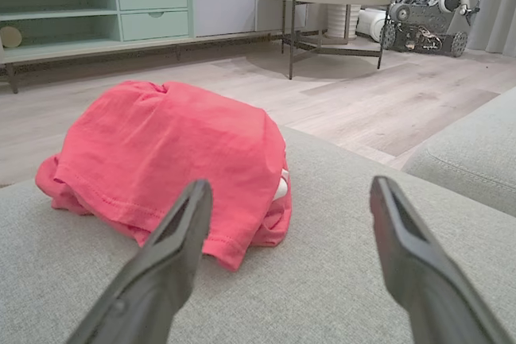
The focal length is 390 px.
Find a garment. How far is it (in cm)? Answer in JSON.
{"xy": [159, 137], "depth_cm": 32.7}
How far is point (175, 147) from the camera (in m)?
0.316
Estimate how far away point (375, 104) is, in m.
1.907
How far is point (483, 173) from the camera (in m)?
0.567
